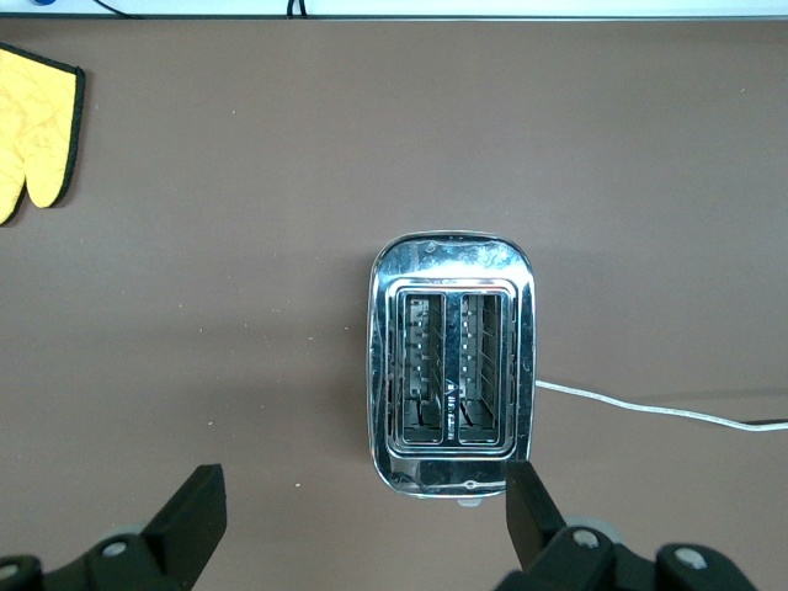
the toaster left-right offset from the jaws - Right 0.065 metres
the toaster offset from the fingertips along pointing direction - 0.274 metres
